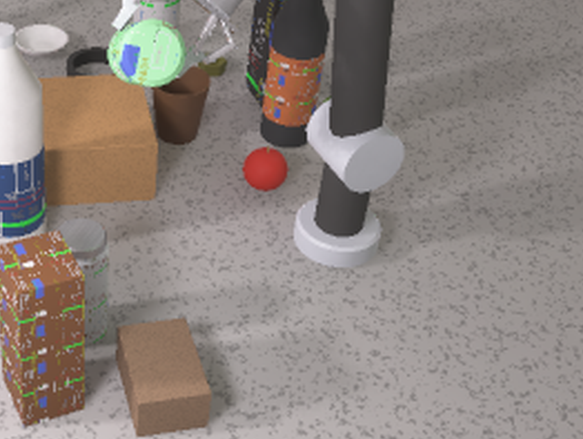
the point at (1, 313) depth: 4 feet
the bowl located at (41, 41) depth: 6 feet
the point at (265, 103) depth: 5 feet
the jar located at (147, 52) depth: 3 feet
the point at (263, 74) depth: 5 feet
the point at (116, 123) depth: 5 feet
